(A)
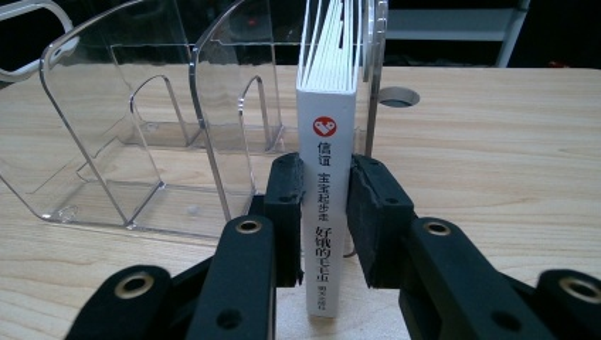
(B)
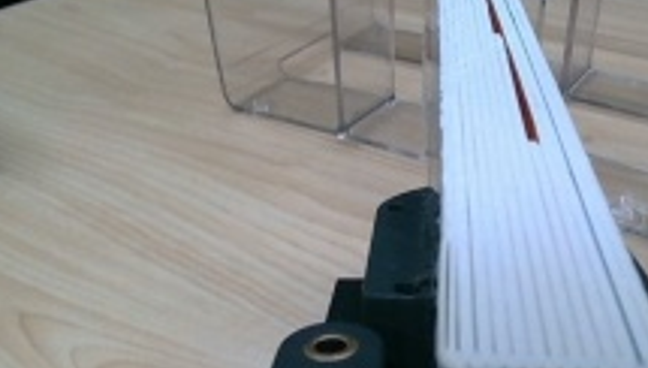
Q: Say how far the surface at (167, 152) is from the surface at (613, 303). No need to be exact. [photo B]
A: 12 inches
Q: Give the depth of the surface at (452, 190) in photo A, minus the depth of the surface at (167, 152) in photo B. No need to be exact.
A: -5 inches
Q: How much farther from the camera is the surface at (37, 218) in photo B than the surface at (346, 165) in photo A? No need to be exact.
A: 9 inches
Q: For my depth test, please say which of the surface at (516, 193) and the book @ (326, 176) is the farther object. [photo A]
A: The surface at (516, 193)
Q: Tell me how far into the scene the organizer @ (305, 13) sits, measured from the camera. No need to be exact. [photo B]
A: 16 inches
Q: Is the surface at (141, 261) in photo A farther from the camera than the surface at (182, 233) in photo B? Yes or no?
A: No
